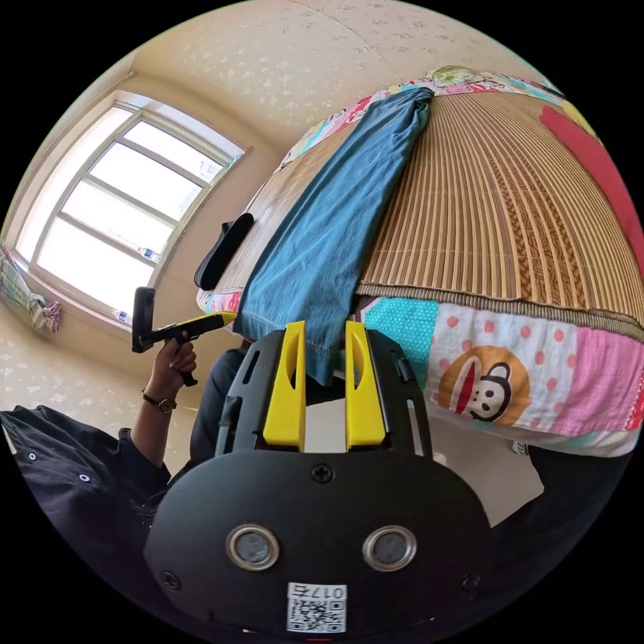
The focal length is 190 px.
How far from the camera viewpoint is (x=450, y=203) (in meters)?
0.140

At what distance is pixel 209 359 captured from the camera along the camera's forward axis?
1338mm

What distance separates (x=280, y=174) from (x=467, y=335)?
3.511 feet

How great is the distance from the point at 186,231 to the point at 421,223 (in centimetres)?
156.6

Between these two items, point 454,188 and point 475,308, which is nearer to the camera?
point 475,308

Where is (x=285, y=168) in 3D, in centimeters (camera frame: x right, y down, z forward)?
(-17.7, -85.5, 78.0)

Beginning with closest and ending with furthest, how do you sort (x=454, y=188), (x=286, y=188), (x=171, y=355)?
1. (x=454, y=188)
2. (x=171, y=355)
3. (x=286, y=188)

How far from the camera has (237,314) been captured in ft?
1.175

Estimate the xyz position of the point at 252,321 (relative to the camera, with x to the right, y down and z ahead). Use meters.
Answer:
(-0.113, -0.012, 0.310)

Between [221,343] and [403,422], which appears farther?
[221,343]

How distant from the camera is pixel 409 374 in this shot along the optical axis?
82 mm

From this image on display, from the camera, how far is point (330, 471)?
0.149 ft

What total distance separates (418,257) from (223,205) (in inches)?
64.69

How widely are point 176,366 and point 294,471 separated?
0.375 m

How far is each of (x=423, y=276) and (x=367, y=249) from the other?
7.0 cm

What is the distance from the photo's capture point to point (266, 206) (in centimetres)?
61.7

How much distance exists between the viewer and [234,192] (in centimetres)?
123.1

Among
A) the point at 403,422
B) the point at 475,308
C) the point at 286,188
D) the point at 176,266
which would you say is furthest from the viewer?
the point at 176,266

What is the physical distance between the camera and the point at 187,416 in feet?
3.050

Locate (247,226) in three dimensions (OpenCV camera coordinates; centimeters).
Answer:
(-28.4, -41.1, 66.3)

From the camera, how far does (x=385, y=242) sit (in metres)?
0.177

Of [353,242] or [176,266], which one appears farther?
[176,266]

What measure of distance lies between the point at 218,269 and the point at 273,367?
74.2 cm
